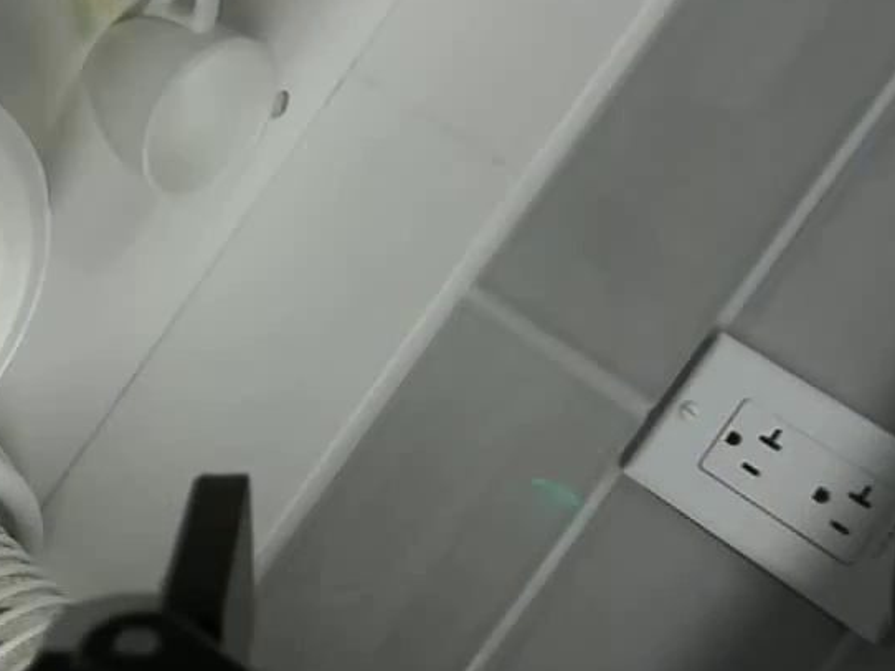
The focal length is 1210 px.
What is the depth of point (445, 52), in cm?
59.5
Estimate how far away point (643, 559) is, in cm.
73.4
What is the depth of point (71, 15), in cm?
41.9
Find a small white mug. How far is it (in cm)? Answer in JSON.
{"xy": [182, 80], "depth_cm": 41.8}
